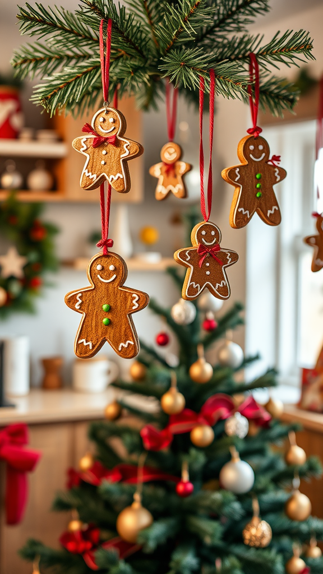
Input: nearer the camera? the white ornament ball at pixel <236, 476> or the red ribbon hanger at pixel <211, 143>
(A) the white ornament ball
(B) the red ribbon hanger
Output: (B) the red ribbon hanger
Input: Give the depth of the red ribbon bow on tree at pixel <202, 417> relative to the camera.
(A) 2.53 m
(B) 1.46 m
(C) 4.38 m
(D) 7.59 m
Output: (B) 1.46 m
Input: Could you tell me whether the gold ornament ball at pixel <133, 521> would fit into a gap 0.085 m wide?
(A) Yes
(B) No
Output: (A) Yes
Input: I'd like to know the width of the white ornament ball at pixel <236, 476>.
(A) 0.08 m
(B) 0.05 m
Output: (B) 0.05 m
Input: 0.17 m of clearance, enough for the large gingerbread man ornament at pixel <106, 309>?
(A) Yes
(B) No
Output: (A) Yes
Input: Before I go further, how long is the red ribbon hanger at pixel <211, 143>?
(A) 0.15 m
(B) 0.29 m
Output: (A) 0.15 m
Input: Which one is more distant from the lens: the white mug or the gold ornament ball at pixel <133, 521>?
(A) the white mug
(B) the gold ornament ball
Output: (A) the white mug
